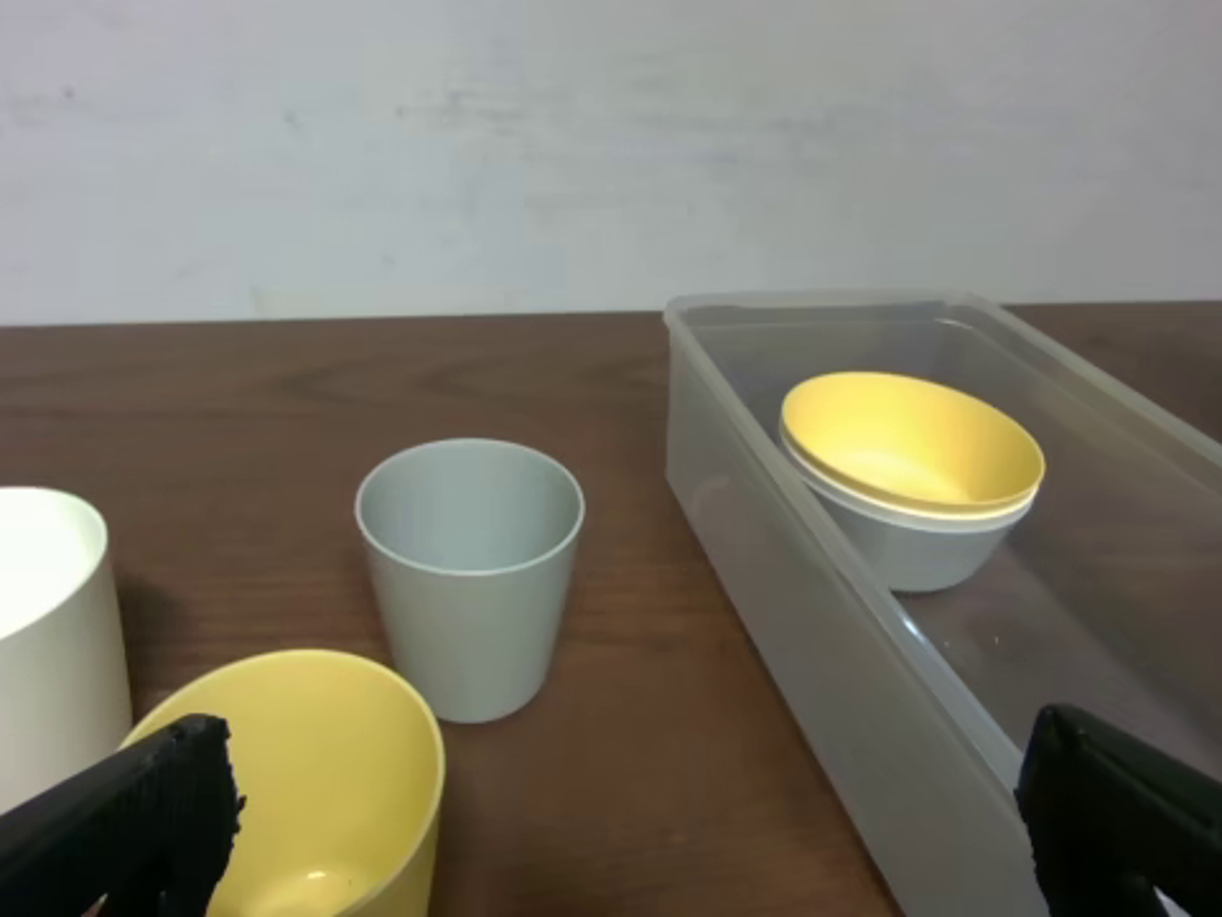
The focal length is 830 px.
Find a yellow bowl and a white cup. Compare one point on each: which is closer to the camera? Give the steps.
Yellow bowl: pixel (907, 441), depth ≈ 41.8 cm
White cup: pixel (26, 704), depth ≈ 23.2 cm
Depths: 23.2 < 41.8
Closer: white cup
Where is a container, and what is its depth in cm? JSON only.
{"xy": [1157, 610], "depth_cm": 34.4}
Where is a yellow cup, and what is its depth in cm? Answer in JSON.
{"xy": [337, 755], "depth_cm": 23.2}
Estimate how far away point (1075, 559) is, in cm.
38.0
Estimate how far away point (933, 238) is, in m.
0.655
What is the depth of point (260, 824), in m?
0.235
